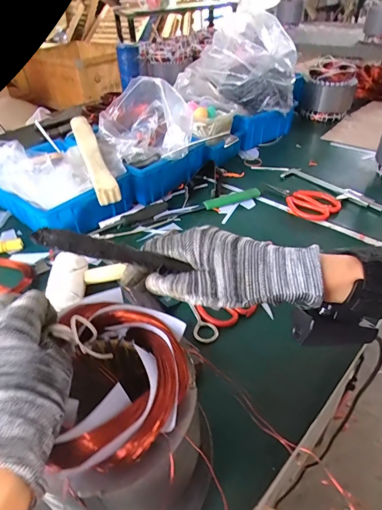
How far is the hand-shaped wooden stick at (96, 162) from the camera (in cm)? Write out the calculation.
Endpoints: (78, 116), (111, 204)
Real size ≈ 18.8 cm
Size in pixels = √((111 - 78)² + (204 - 116)²) = 94 px
Focal length ≈ 350 px
Distance from the camera = focal length · real size / size in pixels = 350 · 18.8 / 94 = 70.0 cm
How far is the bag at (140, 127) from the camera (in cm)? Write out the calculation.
Endpoints: (98, 121), (193, 121)
Real size ≈ 20.9 cm
Size in pixels = 193 - 98 = 95 px
Distance from the camera = focal length · real size / size in pixels = 350 · 20.9 / 95 = 77.0 cm
